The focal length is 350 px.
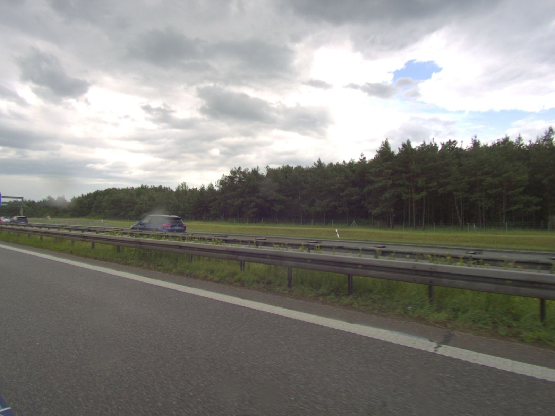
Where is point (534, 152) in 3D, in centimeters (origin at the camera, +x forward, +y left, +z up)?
(4559, -3169, 668)

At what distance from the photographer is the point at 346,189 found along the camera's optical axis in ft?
182

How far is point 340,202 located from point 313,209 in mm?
4406

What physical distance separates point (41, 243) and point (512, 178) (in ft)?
151

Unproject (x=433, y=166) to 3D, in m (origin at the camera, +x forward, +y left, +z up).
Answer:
(49.13, -21.23, 5.55)

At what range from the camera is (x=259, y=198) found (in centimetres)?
6894

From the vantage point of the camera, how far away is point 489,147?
173ft

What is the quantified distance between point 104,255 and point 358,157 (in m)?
60.8

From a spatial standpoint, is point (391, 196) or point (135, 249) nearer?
point (135, 249)

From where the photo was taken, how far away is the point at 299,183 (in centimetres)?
6191

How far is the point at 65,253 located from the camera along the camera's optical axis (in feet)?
39.2

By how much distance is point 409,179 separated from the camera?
50107 millimetres

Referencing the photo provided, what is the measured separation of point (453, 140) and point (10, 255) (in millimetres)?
65226

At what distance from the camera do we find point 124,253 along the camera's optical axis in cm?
1091

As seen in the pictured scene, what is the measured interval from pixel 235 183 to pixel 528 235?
52497 millimetres

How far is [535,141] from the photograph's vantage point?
4801 cm

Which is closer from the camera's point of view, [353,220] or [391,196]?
[391,196]

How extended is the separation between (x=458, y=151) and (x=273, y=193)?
32.0m

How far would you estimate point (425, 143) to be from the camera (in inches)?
1971

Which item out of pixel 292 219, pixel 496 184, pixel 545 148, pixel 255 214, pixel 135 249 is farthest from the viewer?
pixel 292 219

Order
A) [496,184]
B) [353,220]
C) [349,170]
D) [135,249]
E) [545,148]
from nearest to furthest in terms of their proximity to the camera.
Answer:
[135,249] → [496,184] → [545,148] → [349,170] → [353,220]

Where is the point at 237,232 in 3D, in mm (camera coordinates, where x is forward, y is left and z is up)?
(12223, 1436, -854)

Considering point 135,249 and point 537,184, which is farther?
point 537,184
